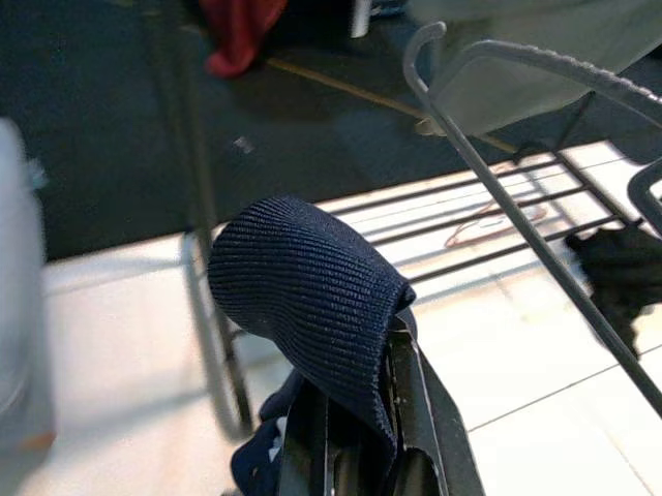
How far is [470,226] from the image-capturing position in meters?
1.128

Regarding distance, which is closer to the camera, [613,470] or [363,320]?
[363,320]

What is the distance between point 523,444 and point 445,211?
59.0 cm

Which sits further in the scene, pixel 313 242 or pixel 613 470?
pixel 613 470

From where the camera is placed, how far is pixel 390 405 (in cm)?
6.8

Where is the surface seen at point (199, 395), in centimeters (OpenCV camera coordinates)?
(-26.5, 28.8, 81.4)

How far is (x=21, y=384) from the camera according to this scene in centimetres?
50.3

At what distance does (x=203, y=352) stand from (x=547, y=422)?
2.356 feet

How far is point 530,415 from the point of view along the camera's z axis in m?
0.855

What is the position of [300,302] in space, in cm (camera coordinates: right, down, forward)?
(-0.6, 1.0, 7.3)

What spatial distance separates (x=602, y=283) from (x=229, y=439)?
0.926 m

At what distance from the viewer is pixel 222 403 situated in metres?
0.811

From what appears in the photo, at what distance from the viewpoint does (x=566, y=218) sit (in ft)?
3.921

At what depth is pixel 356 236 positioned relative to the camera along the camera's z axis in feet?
0.295

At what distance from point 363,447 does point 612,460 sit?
1014 mm

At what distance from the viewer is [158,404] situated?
79.6 cm

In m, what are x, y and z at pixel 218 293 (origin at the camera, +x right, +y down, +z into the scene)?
(-0.024, 0.010, 0.087)

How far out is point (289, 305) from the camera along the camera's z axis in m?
0.075

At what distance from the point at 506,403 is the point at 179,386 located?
2.169ft

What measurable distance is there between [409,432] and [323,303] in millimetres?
24
